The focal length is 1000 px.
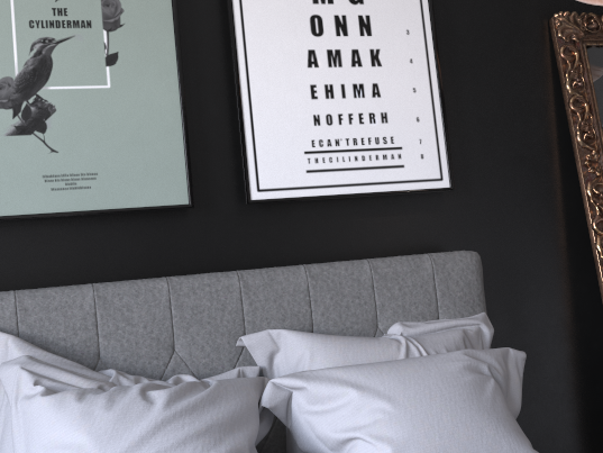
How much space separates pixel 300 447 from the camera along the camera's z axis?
2.84 m

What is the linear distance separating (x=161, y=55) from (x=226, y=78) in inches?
9.8

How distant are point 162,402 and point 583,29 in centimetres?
228

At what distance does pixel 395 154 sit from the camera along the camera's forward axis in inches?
139

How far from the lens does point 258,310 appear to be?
3191mm

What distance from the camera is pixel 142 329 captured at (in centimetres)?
305

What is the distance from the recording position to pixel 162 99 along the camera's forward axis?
3269mm

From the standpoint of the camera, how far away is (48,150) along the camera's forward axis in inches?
123

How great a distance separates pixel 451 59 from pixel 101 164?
1389mm

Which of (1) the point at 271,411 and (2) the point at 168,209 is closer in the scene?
(1) the point at 271,411

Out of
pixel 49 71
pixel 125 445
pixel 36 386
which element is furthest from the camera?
pixel 49 71

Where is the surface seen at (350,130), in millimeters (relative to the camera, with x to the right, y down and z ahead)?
(174, -337, 3494)

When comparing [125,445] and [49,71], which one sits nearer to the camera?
[125,445]

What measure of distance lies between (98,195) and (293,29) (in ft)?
2.96

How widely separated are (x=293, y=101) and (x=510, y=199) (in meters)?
0.93

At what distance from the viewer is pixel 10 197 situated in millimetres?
3077

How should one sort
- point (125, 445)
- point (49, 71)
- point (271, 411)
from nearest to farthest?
point (125, 445)
point (271, 411)
point (49, 71)

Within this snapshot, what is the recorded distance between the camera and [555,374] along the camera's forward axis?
3736 millimetres

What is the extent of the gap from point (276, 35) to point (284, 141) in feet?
1.22

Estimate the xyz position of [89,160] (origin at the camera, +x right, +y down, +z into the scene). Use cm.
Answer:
(-68, -21, 317)

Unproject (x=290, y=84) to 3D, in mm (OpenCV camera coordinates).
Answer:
(-39, -491, 3432)

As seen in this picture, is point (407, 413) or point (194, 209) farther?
point (194, 209)

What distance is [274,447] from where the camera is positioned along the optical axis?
3155mm
